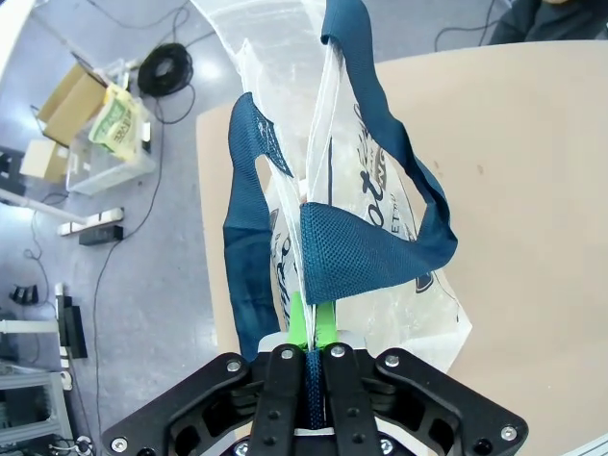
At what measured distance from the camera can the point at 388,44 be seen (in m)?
1.44

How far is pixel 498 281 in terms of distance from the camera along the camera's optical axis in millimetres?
365

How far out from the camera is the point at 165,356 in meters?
1.42

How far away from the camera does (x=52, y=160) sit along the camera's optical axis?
1594 millimetres

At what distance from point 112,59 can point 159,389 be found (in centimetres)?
204.9

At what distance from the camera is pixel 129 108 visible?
1427 millimetres

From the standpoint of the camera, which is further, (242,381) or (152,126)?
(152,126)

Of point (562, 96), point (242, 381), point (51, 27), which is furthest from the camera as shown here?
point (51, 27)

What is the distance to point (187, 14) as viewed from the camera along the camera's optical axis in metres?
1.81

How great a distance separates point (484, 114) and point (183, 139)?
4.881 ft

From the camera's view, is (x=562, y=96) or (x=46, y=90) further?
(x=46, y=90)

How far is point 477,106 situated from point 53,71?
299.8 centimetres

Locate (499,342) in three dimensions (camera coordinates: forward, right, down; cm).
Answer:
(35.0, 23.0, 13.4)

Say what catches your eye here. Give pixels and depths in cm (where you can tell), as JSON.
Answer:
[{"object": "bag", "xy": [383, 219]}, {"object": "navy strap handle", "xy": [353, 258], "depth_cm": 13.0}]

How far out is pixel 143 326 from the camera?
1476 millimetres

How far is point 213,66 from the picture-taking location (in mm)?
1652

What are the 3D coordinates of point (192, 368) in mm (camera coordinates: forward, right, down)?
(1369, -479, 605)

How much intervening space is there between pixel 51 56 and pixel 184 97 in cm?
179.5
